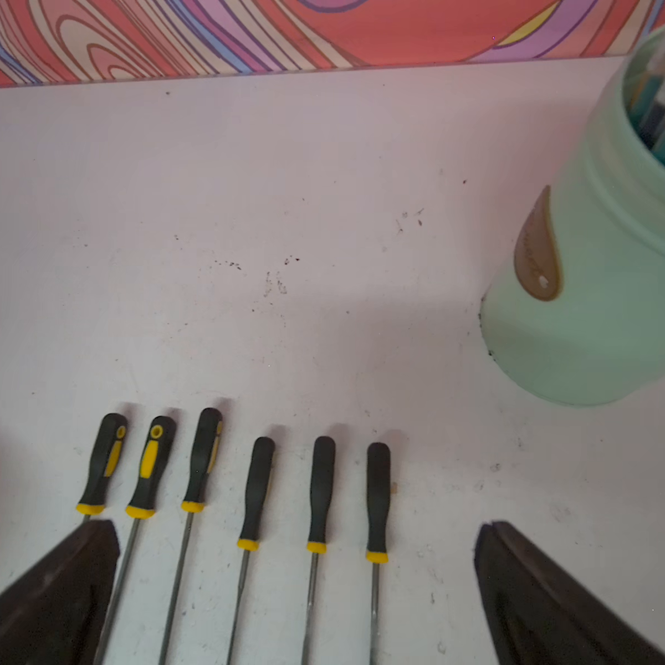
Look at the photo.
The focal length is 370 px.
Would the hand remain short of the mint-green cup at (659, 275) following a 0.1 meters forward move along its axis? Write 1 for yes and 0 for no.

0

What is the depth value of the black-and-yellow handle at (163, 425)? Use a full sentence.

The black-and-yellow handle at (163, 425) is at a depth of 0.261 meters.

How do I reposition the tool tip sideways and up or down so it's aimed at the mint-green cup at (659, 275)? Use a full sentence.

Relative to where the gripper currently aims, the mint-green cup at (659, 275) lies 0.124 meters right and 0.046 meters up.

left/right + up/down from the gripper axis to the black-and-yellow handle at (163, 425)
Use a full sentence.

The alignment correction needed for the black-and-yellow handle at (163, 425) in the tool frame is 0.099 meters left and 0.083 meters down.

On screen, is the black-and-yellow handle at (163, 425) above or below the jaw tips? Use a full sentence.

The black-and-yellow handle at (163, 425) appears above the jaw tips in the frame.

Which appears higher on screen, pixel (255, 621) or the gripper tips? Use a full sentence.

The gripper tips are higher in the camera image.

